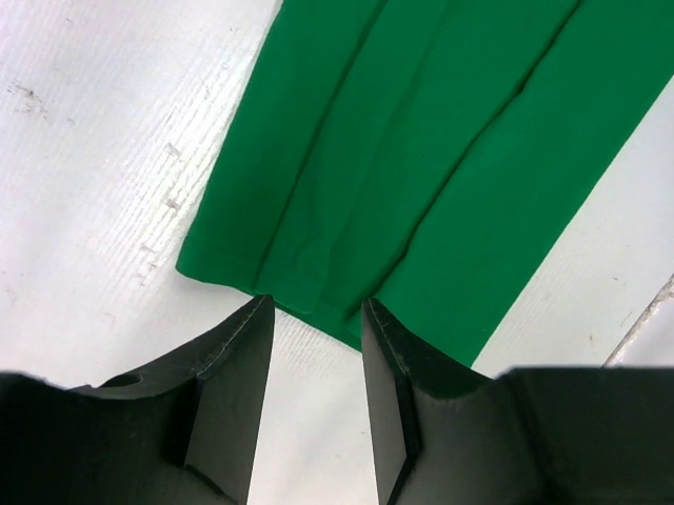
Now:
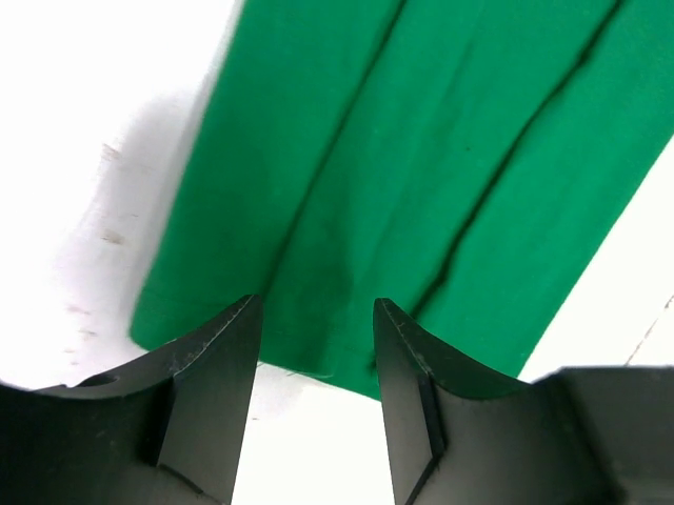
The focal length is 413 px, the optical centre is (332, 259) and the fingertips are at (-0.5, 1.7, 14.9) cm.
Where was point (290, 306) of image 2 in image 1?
[283, 258]
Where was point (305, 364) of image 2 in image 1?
[293, 305]
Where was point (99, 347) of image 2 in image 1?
[158, 276]
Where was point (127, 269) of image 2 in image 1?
[179, 225]
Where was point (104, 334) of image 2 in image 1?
[162, 266]
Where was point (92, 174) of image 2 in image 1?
[162, 163]
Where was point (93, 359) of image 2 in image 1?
[154, 283]
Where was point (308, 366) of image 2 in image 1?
[295, 307]
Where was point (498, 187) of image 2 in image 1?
[447, 189]
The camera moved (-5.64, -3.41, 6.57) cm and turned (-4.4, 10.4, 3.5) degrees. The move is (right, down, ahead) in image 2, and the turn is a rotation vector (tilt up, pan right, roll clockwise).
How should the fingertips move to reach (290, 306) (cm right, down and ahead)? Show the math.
Match in image 1: (283, 258)
Lens distortion: small
With the camera's turn undone = (283, 258) rotated by (4.4, -10.4, -3.5) degrees = (203, 231)
Parallax in x = 203 - 290 = -87 px
Pixels from centre = 203 - 332 = -129 px
Depth = (focal length * move right - pixels from centre * move ahead) / parallax = (413 * (-5.64) - (-129) * 6.57) / (-87) = (-2329.32 - (-847.53)) / (-87) = -1481.79 / (-87) = 17.0 cm
Right of the camera = (x - centre x) * depth / focal length = (290 - 332) * 17.0 / 413 = -1.7 cm
Down from the camera = (y - centre y) * depth / focal length = (306 - 259) * 17.0 / 413 = 1.9 cm
From the fingertips = (right, down, depth) - fingertips = (-1.7, 1.9, 17.0) - (-0.5, 1.7, 14.9) = (-1.2, 0.2, 2.1) cm
If I closed now, would that point be between the fingertips? maybe
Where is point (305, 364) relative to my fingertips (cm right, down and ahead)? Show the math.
Match in image 1: (293, 305)
Lens distortion: small
With the camera's turn undone = (293, 305) rotated by (4.4, -10.4, -3.5) degrees = (218, 279)
Parallax in x = 218 - 305 = -87 px
Pixels from centre = 218 - 332 = -114 px
Depth = (focal length * move right - pixels from centre * move ahead) / parallax = (413 * (-5.64) - (-114) * 6.57) / (-87) = (-2329.32 - (-748.98)) / (-87) = -1580.34 / (-87) = 18.2 cm
Right of the camera = (x - centre x) * depth / focal length = (305 - 332) * 18.2 / 413 = -1.2 cm
Down from the camera = (y - centre y) * depth / focal length = (364 - 259) * 18.2 / 413 = 4.6 cm
From the fingertips = (right, down, depth) - fingertips = (-1.2, 4.6, 18.2) - (-0.5, 1.7, 14.9) = (-0.7, 2.9, 3.3) cm
If I closed now, would that point be between the fingertips? no
